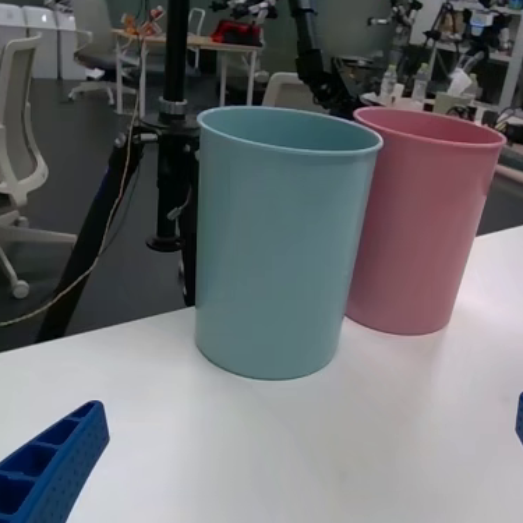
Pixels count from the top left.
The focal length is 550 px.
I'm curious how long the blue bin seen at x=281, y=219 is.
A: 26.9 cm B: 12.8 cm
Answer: A: 26.9 cm
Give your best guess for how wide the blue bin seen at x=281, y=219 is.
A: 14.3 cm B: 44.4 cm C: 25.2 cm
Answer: A: 14.3 cm
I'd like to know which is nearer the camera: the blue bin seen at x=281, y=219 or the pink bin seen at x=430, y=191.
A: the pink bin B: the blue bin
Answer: B: the blue bin
